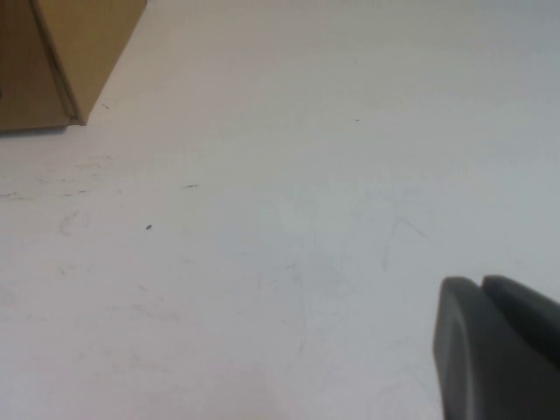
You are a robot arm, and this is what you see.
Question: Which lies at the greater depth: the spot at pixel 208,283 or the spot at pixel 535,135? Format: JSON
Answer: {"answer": "spot at pixel 535,135"}

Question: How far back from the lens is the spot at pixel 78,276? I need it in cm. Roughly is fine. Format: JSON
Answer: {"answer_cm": 31}

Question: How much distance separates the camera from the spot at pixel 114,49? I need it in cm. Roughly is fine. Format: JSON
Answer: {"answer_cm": 51}

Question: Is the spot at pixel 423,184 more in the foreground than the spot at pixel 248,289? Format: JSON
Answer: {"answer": false}

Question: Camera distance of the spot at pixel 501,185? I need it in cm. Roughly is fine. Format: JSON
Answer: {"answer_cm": 34}

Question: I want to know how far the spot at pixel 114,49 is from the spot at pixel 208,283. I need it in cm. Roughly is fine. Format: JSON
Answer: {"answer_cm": 31}

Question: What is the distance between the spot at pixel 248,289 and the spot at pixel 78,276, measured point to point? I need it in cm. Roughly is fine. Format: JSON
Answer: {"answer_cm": 10}

